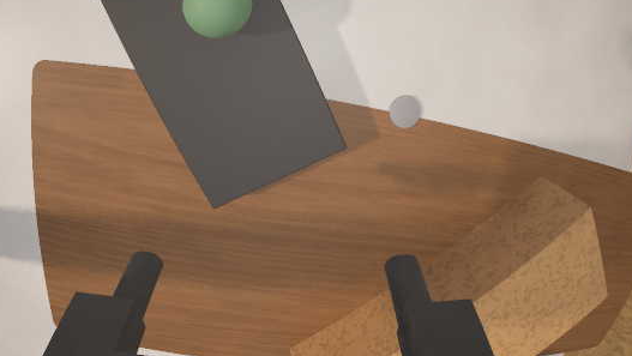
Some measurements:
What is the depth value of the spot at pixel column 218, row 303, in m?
0.280 m.
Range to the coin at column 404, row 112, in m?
0.242 m.
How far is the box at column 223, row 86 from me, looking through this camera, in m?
0.201 m.
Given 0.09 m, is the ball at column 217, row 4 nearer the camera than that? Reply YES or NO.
NO.
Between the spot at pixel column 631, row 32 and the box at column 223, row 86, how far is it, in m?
0.329 m.
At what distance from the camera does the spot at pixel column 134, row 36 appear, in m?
0.184 m.
